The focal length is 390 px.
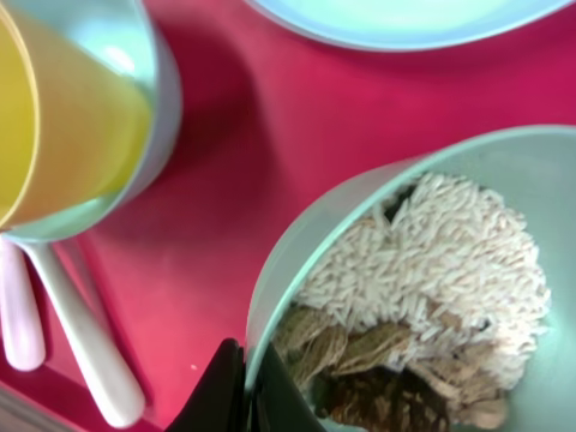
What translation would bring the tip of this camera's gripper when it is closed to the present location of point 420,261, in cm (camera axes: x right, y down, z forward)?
(5.0, -2.1, 2.8)

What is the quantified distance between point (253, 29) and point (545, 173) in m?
0.12

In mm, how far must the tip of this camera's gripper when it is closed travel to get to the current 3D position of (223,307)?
97

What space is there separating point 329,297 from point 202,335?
0.10 meters

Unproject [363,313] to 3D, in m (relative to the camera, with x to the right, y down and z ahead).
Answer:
(0.023, 0.030, 0.122)

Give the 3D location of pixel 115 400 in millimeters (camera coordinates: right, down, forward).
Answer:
(-87, 94, 189)

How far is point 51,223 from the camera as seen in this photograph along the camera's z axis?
145 millimetres

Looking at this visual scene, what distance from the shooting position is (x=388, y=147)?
0.17 meters

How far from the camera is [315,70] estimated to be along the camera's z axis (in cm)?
16.7

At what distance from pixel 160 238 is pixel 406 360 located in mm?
123

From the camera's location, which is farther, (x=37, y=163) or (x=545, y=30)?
(x=545, y=30)

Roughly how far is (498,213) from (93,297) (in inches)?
7.48

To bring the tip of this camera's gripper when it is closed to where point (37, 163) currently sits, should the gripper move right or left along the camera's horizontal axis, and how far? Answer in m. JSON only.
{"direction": "left", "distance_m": 0.056}

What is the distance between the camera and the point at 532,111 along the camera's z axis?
15.7 centimetres

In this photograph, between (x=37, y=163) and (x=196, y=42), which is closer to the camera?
(x=37, y=163)

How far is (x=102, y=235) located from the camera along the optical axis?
0.19 m

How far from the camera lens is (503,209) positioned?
12.3 centimetres

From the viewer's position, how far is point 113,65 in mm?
178

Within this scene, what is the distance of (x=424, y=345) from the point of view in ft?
0.42

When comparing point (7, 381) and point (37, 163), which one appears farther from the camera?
point (7, 381)

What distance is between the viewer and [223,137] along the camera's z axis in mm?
177

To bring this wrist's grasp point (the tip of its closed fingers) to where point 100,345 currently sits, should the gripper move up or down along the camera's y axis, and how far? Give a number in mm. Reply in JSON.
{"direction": "down", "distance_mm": 32}

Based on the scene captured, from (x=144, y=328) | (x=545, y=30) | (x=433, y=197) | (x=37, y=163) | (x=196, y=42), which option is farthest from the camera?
(x=144, y=328)

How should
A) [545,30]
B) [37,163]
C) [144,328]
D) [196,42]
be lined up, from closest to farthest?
[37,163], [545,30], [196,42], [144,328]

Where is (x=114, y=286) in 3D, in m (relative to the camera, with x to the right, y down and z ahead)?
(-0.092, 0.037, 0.197)

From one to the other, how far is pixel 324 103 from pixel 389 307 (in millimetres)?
90

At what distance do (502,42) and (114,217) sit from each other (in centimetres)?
18.6
